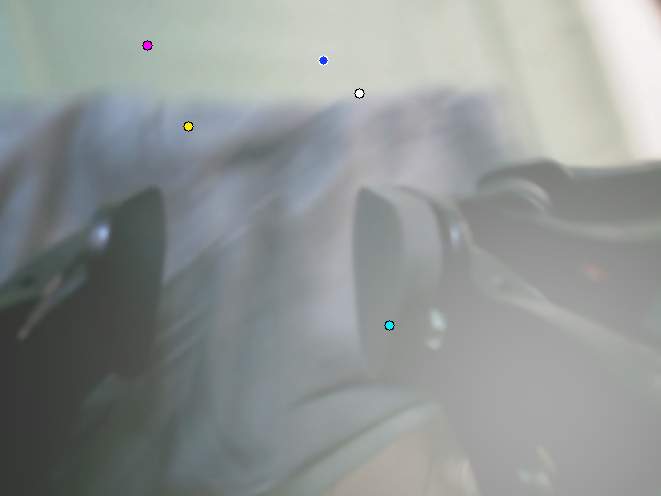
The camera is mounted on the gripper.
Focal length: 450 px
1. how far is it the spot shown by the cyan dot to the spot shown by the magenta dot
0.184 metres.
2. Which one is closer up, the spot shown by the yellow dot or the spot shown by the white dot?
The spot shown by the yellow dot.
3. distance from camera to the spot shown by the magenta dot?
0.201 metres.
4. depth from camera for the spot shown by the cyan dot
0.090 metres.
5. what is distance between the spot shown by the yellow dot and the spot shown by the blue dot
0.108 metres.
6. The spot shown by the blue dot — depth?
0.270 metres.
